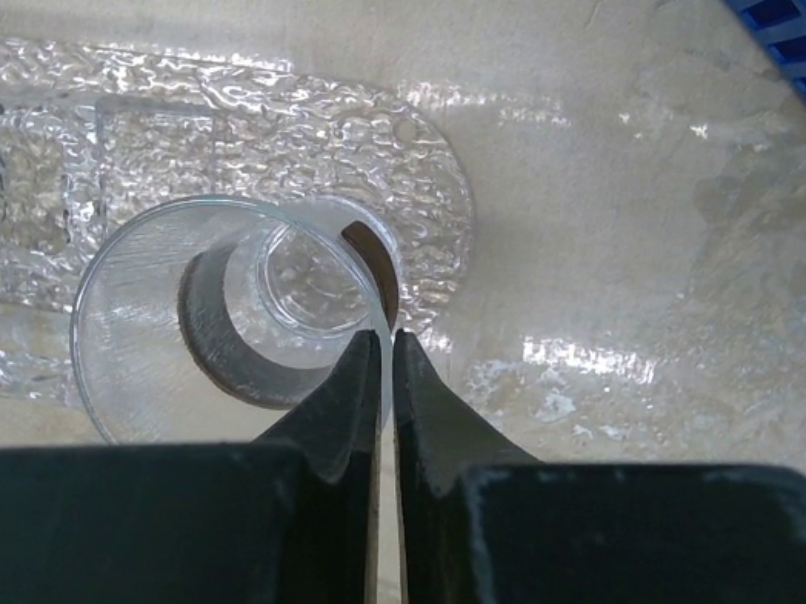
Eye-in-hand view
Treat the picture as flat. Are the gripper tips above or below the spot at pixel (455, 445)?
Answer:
Above.
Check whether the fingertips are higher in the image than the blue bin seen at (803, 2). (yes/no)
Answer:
No.
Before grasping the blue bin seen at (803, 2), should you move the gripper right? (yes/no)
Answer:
Yes.
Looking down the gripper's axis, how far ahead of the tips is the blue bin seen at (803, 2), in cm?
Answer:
8.4 cm.
